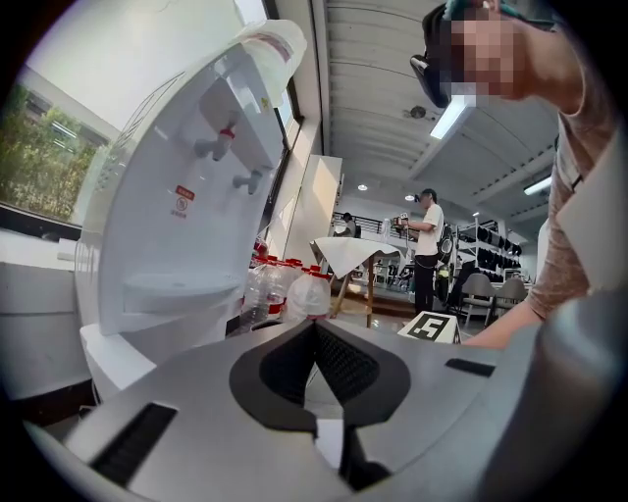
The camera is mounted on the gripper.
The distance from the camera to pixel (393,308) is 2.081 m.
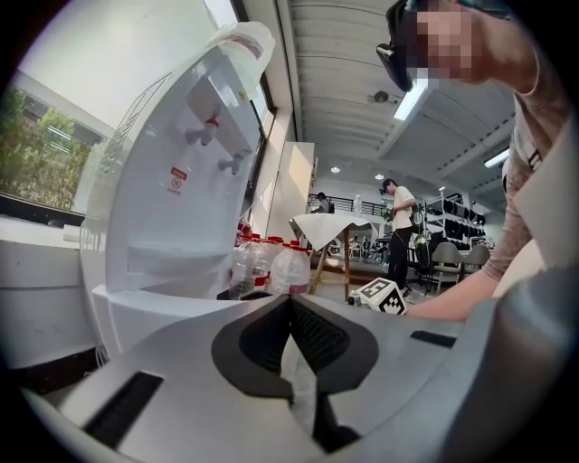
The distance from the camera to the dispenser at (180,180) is 0.199 m.
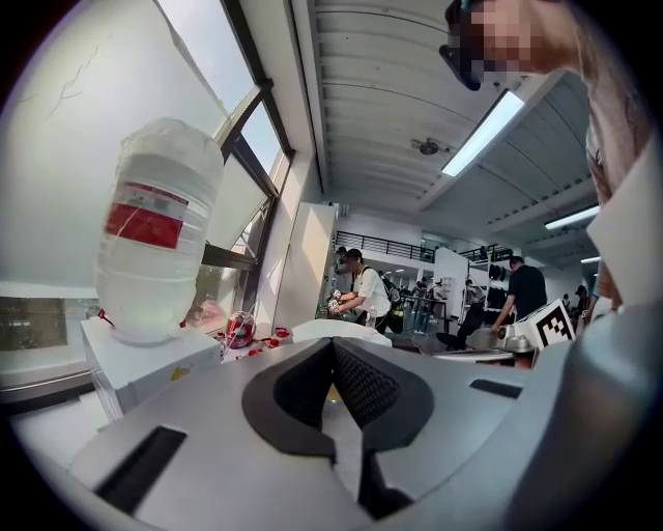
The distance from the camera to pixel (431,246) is 3.637 m.
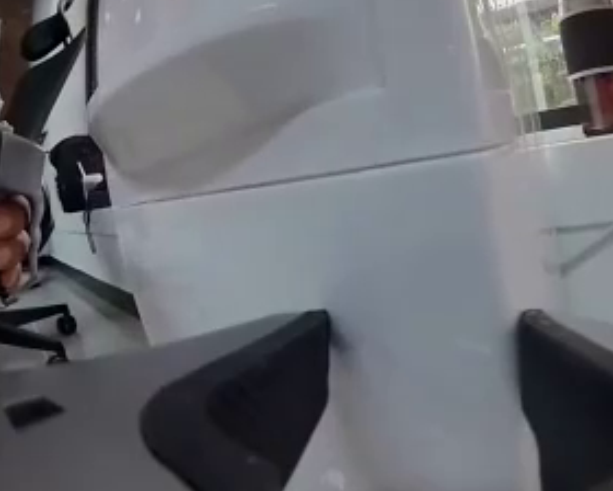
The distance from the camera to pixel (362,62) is 0.089 m.
